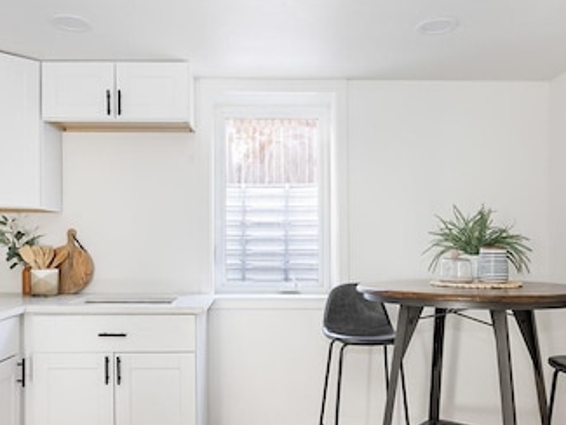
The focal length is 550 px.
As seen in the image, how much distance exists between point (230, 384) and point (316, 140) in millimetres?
1608

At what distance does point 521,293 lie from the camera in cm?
207

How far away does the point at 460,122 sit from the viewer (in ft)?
11.2

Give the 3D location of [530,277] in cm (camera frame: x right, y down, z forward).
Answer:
(152, 41, 335)

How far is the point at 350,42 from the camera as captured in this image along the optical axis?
275cm

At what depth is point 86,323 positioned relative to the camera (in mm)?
2634

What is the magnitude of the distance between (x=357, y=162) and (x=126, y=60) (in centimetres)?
145

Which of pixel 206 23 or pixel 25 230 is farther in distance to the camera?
pixel 25 230

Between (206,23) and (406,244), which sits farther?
(406,244)

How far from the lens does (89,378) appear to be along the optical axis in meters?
2.61

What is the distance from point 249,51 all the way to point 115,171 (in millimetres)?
1099

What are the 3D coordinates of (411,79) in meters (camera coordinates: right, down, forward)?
(0.78, -0.80, 3.37)

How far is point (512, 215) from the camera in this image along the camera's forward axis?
11.0 feet

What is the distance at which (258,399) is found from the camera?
320cm

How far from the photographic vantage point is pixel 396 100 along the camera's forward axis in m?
3.40

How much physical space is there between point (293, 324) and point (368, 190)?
3.06 ft

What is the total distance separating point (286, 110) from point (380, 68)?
0.67 metres

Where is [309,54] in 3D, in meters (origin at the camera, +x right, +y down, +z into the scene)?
(0.14, -0.83, 2.93)

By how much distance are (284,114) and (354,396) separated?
1.81 meters

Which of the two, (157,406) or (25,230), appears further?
(25,230)

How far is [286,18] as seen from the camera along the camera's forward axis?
245 centimetres
